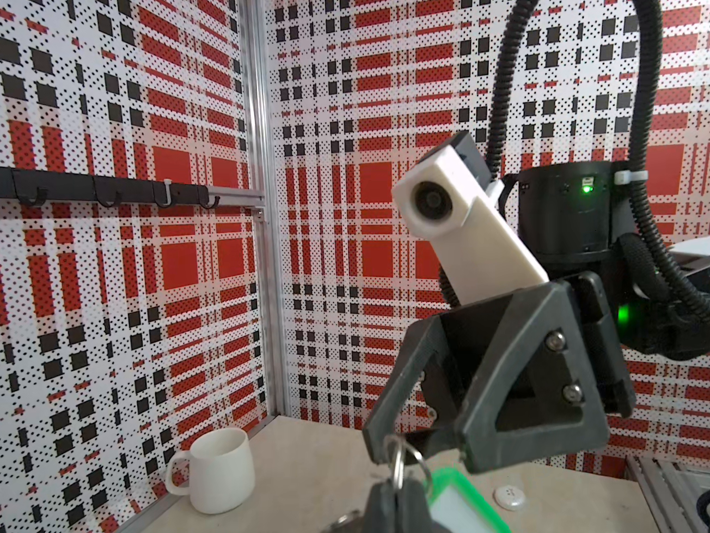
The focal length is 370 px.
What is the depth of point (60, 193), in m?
0.42
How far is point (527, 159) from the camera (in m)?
0.63
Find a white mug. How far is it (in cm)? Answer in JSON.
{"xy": [208, 466], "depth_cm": 53.7}
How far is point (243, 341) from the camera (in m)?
0.80
